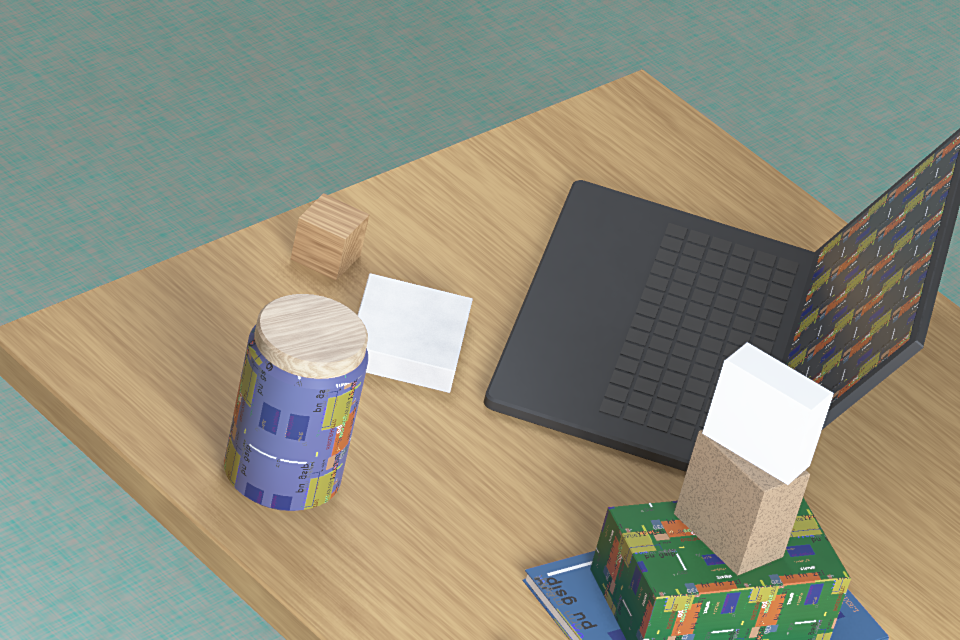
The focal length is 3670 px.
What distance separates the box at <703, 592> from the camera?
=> 2.56m
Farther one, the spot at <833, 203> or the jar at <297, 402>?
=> the spot at <833, 203>
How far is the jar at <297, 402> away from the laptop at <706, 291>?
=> 0.48m
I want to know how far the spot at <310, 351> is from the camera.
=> 2.58m
